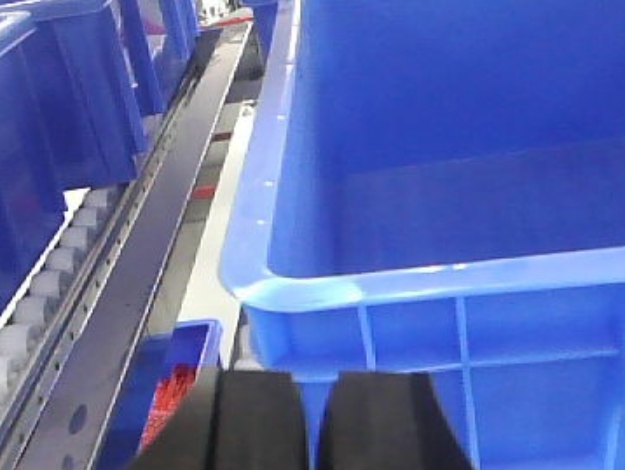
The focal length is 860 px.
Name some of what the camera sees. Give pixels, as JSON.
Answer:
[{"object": "small blue bin", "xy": [175, 381]}]

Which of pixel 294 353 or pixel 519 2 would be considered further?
pixel 519 2

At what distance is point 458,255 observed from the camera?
560 mm

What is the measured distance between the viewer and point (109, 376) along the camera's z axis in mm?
483

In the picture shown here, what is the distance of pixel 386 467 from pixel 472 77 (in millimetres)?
570

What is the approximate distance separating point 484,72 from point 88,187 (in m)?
0.35

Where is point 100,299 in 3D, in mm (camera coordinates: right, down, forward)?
(-139, 42, 561)

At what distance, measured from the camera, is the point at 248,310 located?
250 mm

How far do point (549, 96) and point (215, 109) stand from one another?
0.34 metres

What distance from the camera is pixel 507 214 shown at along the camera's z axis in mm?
590

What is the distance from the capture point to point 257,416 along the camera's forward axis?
10.7 centimetres

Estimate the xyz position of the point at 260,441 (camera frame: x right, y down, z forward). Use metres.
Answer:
(-0.006, 0.024, 0.102)

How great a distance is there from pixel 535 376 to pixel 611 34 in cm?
42.7

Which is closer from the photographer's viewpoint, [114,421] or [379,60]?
[114,421]

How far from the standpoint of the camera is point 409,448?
9.7 centimetres

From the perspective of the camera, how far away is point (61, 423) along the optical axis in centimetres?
44.9

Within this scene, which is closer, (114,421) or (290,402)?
(290,402)

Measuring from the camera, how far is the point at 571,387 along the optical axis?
0.847 feet
